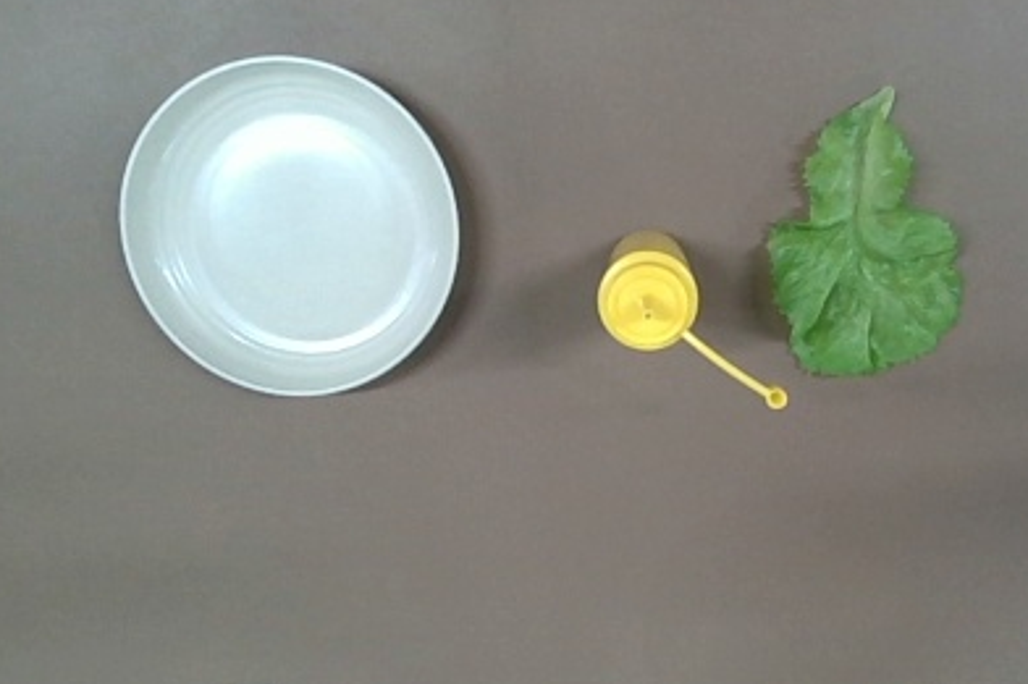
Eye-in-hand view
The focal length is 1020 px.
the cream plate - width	19.9 centimeters
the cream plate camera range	60.9 centimeters
